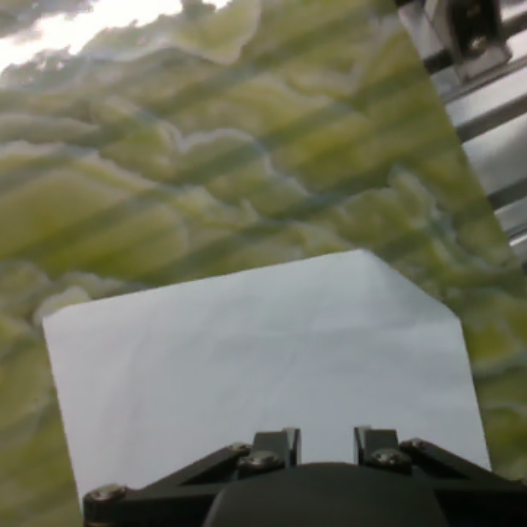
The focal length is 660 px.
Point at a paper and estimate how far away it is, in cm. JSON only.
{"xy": [309, 344], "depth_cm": 34.3}
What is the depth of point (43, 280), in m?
0.35
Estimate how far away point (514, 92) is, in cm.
34.9
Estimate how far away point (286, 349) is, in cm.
34.3
